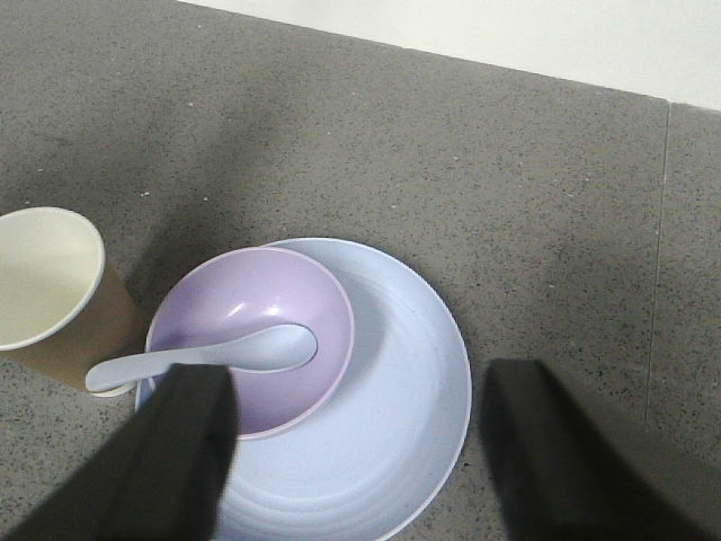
sensor-to-spot at pixel (3,317) distance ... 33.2 centimetres
sensor-to-spot at pixel (506,52) distance ... 57.1 centimetres
sensor-to-spot at pixel (589,502) distance ... 7.6 centimetres
